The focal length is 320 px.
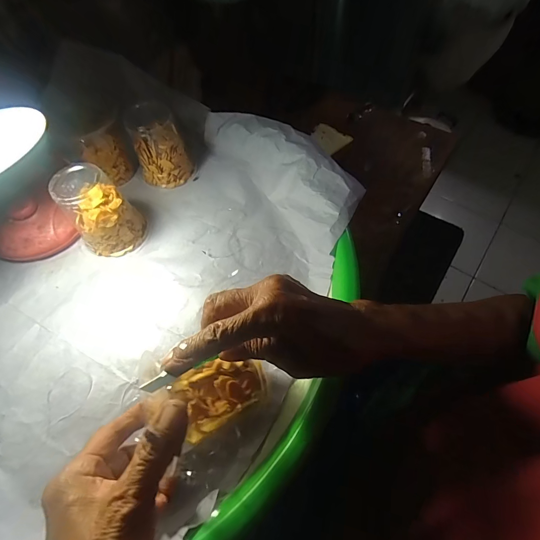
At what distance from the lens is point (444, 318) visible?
0.265 metres

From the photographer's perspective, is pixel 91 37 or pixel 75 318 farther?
pixel 91 37

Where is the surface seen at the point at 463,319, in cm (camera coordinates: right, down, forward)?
(16.5, 4.2, 26.9)

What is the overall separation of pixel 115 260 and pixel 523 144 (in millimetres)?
1918

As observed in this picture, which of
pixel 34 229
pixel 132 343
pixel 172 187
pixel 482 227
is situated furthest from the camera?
pixel 482 227

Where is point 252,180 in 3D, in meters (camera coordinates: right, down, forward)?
(-0.024, -0.124, 0.436)

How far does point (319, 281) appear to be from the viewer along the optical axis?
13.62 inches

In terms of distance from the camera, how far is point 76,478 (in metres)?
0.196

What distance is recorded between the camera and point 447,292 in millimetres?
1179

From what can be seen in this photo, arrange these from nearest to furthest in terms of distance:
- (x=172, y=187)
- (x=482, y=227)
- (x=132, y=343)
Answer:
(x=132, y=343) → (x=172, y=187) → (x=482, y=227)

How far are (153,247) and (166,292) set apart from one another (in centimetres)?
7.4

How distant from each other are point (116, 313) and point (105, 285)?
0.046 meters

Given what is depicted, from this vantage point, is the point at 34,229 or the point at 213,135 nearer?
the point at 34,229

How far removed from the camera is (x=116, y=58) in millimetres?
421

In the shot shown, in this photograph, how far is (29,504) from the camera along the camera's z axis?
259mm

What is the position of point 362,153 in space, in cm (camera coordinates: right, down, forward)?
(13.2, -16.7, 45.2)

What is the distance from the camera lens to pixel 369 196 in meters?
0.410

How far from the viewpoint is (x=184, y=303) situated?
34.0 cm

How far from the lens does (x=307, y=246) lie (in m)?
0.371

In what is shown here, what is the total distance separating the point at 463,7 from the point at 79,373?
39.72 inches

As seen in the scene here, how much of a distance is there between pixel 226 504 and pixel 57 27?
26.04 inches

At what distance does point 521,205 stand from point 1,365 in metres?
1.790

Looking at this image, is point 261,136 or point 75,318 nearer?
point 75,318
